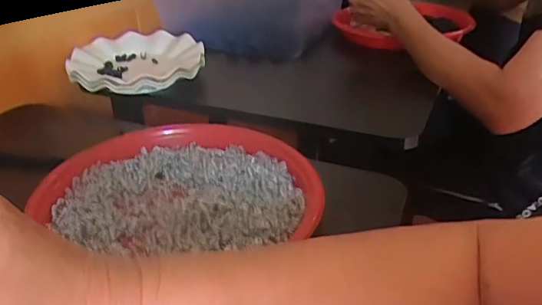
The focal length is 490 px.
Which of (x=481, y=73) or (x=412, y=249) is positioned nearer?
(x=412, y=249)

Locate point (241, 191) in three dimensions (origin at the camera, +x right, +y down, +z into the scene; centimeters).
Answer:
(-2.5, 3.3, 42.4)

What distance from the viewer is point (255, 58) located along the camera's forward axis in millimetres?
776

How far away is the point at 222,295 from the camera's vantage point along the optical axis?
240mm

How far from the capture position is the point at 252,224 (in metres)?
0.393

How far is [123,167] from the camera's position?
0.470m

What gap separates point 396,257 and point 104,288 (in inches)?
6.22

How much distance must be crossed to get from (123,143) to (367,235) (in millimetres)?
284

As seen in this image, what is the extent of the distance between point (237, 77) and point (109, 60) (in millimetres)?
230

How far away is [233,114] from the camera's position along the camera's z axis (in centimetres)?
61.8

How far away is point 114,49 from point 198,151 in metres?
0.329

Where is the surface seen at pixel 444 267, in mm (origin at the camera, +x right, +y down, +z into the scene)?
(95, 64, 271)

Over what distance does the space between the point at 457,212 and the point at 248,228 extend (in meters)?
0.557

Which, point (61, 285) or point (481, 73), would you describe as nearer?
point (61, 285)

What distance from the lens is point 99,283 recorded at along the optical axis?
212 millimetres

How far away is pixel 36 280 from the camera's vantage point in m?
0.192

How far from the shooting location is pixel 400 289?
265 mm

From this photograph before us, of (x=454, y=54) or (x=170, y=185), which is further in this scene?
(x=454, y=54)

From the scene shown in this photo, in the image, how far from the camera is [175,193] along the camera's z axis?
1.471ft

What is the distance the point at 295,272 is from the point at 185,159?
24.1cm

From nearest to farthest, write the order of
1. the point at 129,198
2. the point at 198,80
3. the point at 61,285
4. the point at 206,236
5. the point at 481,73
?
the point at 61,285 < the point at 206,236 < the point at 129,198 < the point at 481,73 < the point at 198,80

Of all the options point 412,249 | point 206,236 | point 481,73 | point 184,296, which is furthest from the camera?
point 481,73

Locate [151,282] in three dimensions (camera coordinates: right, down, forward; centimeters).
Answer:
(-5.5, 6.0, 22.7)
